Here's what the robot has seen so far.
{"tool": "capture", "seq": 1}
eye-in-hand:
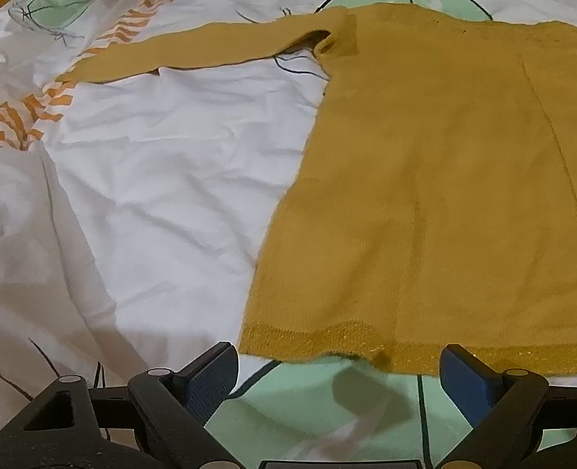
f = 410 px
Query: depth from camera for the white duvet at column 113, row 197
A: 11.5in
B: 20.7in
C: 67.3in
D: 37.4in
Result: A: 11.5in
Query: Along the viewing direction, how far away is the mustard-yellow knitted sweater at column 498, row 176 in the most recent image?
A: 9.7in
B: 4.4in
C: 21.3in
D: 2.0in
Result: A: 9.7in
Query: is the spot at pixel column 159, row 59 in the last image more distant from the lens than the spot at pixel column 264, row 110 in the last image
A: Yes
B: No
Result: A: Yes
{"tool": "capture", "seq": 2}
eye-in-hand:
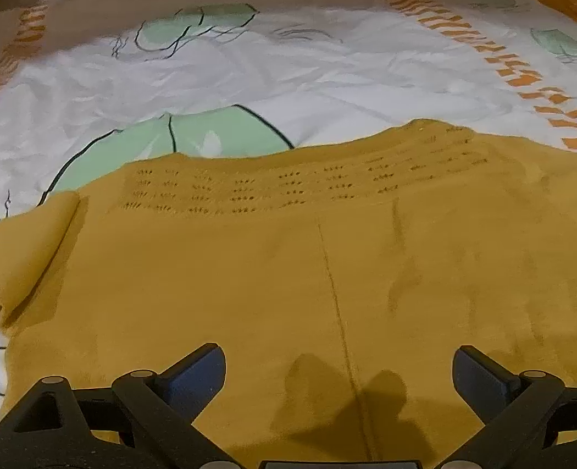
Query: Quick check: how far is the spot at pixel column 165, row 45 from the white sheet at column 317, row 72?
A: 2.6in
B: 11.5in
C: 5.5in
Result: B: 11.5in
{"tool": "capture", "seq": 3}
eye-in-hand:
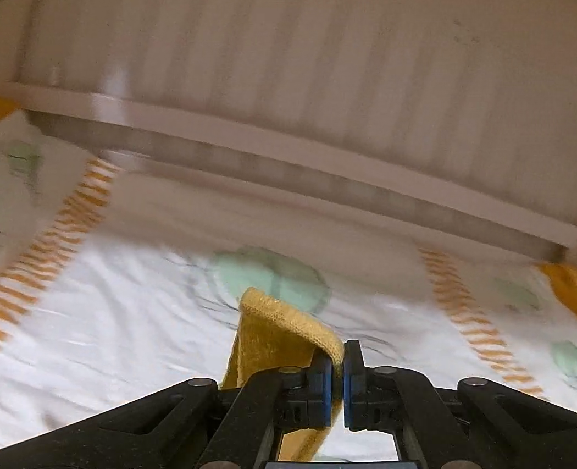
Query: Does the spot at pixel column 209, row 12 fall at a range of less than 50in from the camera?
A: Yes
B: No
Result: A: Yes
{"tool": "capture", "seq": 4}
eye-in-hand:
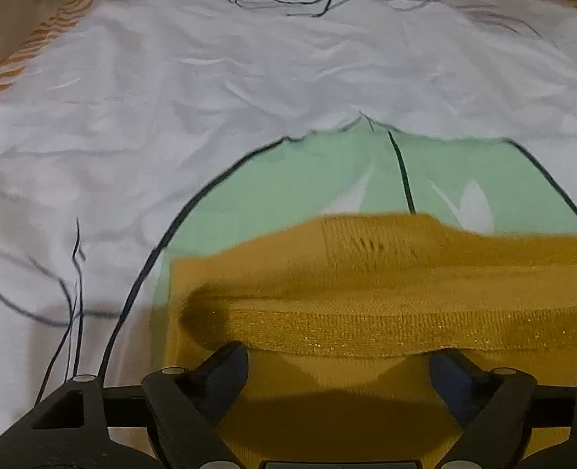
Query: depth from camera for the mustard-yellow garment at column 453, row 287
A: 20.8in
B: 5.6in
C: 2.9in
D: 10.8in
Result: B: 5.6in
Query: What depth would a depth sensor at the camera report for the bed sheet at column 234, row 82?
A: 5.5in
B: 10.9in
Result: B: 10.9in
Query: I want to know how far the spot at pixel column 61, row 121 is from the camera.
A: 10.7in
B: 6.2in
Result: A: 10.7in
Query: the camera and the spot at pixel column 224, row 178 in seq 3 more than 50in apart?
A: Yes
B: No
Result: B: No
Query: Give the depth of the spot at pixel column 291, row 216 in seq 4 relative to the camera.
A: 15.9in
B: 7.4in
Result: B: 7.4in
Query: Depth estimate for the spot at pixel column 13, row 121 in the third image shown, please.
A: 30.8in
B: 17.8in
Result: A: 30.8in
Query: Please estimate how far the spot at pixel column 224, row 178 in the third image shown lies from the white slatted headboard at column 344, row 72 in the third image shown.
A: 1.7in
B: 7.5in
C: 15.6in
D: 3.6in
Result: C: 15.6in
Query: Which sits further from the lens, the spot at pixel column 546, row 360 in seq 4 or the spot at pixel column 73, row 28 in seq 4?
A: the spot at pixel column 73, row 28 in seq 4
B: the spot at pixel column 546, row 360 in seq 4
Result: A: the spot at pixel column 73, row 28 in seq 4
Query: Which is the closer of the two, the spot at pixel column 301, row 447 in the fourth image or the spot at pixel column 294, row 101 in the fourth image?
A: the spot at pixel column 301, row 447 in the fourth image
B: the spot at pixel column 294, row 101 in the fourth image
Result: A: the spot at pixel column 301, row 447 in the fourth image
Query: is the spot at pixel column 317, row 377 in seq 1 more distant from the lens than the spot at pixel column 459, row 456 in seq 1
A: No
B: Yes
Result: B: Yes
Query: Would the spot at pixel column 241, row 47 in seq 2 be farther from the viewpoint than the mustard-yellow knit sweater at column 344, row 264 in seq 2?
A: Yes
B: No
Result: A: Yes
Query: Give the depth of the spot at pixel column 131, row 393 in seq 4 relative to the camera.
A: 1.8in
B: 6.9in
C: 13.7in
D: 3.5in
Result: D: 3.5in
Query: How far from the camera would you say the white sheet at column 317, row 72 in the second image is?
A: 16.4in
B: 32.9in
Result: A: 16.4in
